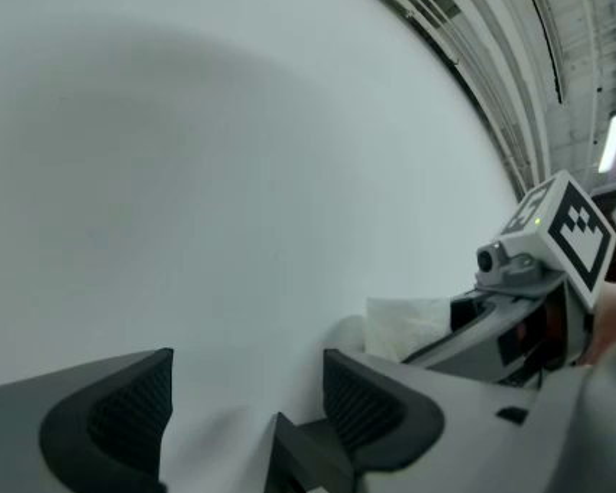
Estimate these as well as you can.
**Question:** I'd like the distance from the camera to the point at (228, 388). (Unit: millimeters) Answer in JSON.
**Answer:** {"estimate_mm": 114}

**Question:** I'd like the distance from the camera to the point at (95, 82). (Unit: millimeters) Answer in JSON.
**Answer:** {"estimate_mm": 80}

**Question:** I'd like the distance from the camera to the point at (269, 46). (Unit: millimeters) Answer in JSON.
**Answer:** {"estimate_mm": 179}

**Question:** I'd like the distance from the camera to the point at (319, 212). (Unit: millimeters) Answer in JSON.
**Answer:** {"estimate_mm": 176}

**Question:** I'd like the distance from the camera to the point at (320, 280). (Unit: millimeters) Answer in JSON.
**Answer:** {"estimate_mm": 167}

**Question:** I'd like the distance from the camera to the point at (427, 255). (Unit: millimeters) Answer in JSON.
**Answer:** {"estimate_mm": 266}

